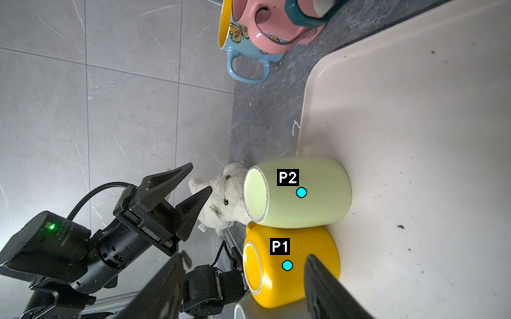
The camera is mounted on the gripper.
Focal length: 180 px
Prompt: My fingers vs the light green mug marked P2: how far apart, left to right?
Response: Right by 60 millimeters

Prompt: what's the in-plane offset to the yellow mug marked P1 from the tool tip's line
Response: Right by 48 millimeters, down by 91 millimeters

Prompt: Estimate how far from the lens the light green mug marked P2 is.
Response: About 181 millimeters

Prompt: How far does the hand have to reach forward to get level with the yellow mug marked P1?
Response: About 59 millimeters

